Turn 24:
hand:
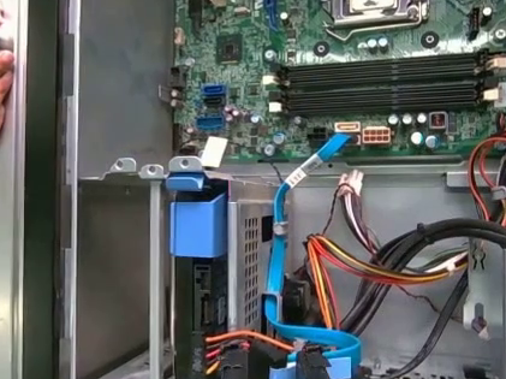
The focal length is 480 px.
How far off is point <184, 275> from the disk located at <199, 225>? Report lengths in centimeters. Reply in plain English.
Between the disk located at <199, 225> and point <184, 275>, the distance is 2.7 cm.
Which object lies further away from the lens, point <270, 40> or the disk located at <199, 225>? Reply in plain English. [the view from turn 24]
Of point <270, 40> and the disk located at <199, 225>, the more remote from the camera is point <270, 40>.
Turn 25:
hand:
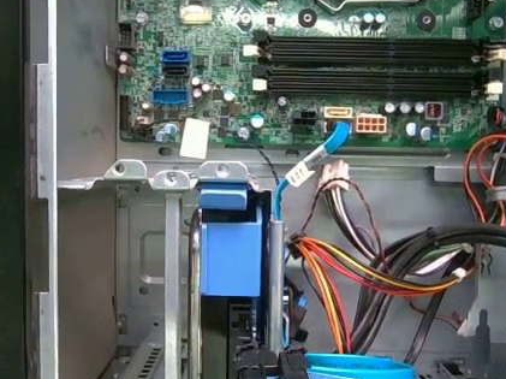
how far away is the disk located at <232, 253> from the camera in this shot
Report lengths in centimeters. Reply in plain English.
Measured from the camera, the disk located at <232, 253> is 17.0 cm away.
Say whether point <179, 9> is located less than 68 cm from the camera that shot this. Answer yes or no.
Yes
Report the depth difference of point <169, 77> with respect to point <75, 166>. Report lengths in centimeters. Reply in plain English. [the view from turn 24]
Depth-wise, point <169, 77> exceeds point <75, 166> by 14.6 cm.
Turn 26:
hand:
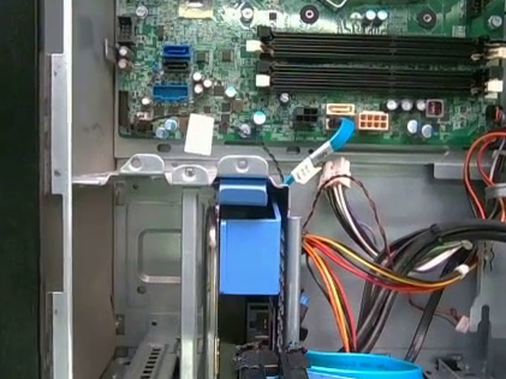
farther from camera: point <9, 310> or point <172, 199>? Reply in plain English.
Of point <9, 310> and point <172, 199>, the one farther from the camera is point <172, 199>.
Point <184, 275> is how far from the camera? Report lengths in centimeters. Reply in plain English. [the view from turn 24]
Seen from the camera, point <184, 275> lies at a depth of 23.4 cm.
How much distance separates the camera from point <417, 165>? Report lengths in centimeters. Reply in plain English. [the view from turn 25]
Along the camera's viewing axis, point <417, 165> is 31.9 cm out.
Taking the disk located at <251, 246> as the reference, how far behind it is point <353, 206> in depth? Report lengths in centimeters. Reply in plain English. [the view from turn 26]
Relative to the camera, point <353, 206> is deeper than the disk located at <251, 246> by 15.3 cm.
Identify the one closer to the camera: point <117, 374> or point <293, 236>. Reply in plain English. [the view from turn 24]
Looking at point <117, 374> and point <293, 236>, what sits nearer the lens is point <117, 374>.
